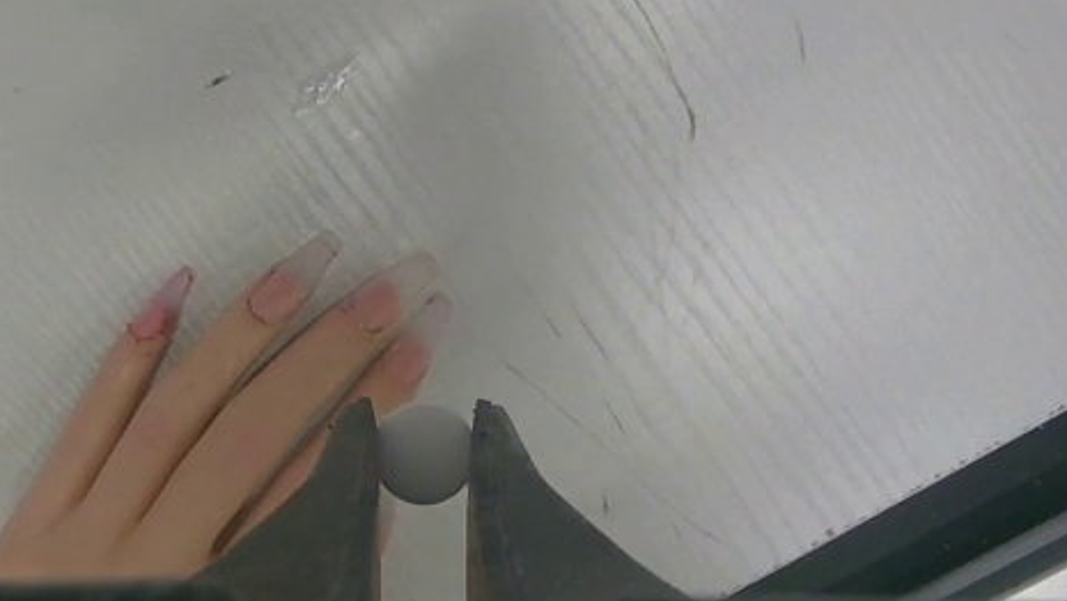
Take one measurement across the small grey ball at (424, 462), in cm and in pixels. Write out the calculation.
Actual span ~ 1.5 cm
Edge pixels: (424, 407), (424, 503)
Span in pixels = 503 - 407 = 96 px
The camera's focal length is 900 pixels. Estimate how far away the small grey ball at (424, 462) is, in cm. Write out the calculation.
Distance = focal length * actual span / span in pixels = 900 * 1.5 / 96 = 14.1 cm
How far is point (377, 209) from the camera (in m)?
0.209
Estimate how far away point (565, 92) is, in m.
0.199
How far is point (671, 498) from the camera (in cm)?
22.7
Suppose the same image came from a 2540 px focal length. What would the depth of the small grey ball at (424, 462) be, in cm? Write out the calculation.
Distance = focal length * actual span / span in pixels = 2540 * 1.5 / 96 = 39.7 cm
